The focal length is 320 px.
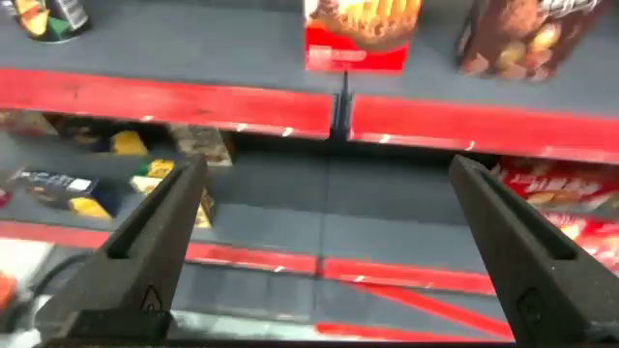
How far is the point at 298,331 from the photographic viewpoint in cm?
89.8

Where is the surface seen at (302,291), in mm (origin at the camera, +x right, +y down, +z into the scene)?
(-20, 349, 916)

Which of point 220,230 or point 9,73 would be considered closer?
point 9,73

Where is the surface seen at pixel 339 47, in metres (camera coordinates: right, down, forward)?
(0.030, -0.123, 0.311)

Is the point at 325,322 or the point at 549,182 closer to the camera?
the point at 549,182

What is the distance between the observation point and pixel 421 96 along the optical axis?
31.1 cm

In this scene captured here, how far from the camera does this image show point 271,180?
687mm

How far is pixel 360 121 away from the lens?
0.331m

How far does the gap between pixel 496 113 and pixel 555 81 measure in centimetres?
7.8

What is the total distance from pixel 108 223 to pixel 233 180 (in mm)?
270

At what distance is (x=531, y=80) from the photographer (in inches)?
12.63

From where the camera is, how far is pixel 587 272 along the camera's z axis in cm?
7.3

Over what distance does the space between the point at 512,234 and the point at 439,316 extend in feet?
3.051

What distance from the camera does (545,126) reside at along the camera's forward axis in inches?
12.20

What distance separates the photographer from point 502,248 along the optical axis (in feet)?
0.300

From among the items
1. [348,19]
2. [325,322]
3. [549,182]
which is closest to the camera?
[348,19]

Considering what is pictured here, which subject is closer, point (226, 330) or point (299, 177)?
point (299, 177)

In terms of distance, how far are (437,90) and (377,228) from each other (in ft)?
1.193

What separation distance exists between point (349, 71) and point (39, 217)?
71.9cm

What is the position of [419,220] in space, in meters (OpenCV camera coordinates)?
(0.224, 0.099, 0.639)

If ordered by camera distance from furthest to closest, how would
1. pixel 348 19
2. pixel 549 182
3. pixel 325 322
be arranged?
pixel 325 322, pixel 549 182, pixel 348 19

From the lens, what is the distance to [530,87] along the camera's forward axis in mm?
318

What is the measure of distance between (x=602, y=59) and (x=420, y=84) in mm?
209
